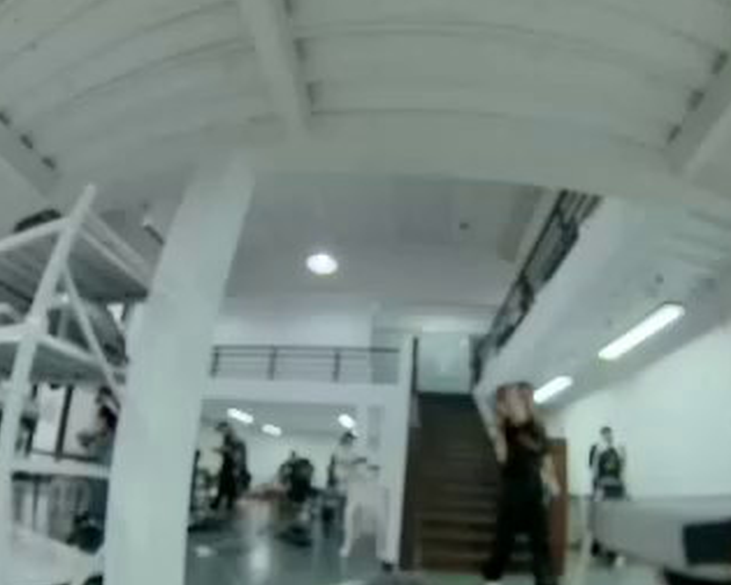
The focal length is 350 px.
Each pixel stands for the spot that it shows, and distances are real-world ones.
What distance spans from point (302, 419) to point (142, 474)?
604.7cm

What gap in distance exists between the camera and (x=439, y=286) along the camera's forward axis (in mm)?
7413

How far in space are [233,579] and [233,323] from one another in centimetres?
629.1

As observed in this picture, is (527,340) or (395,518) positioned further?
(527,340)

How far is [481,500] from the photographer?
3129mm

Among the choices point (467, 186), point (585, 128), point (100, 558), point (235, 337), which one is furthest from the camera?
point (235, 337)

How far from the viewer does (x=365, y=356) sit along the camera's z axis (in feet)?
24.098

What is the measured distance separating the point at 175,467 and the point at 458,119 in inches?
82.17

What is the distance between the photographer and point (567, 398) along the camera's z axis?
200.27 inches

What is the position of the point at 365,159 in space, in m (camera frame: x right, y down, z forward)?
(-0.003, -0.684, 1.846)

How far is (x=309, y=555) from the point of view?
2.611 metres

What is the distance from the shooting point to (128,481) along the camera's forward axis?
1.026 metres

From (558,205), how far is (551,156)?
87.33 inches

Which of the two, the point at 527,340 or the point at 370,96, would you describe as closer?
the point at 370,96

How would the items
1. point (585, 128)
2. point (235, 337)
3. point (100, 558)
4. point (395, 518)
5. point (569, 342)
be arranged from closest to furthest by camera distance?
point (100, 558) < point (585, 128) < point (395, 518) < point (569, 342) < point (235, 337)

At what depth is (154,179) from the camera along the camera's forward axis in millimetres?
2019

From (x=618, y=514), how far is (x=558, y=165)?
192.9 centimetres

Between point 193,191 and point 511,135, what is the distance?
1583mm

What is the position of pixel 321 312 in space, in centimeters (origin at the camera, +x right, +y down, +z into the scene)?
(-97.7, 41.7, 786.2)

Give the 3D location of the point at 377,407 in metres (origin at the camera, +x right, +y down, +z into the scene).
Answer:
(0.218, 2.232, 6.609)

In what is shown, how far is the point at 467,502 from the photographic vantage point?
307.7 centimetres

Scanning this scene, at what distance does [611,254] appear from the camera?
2.311 metres

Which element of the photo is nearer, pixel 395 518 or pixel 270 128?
pixel 270 128
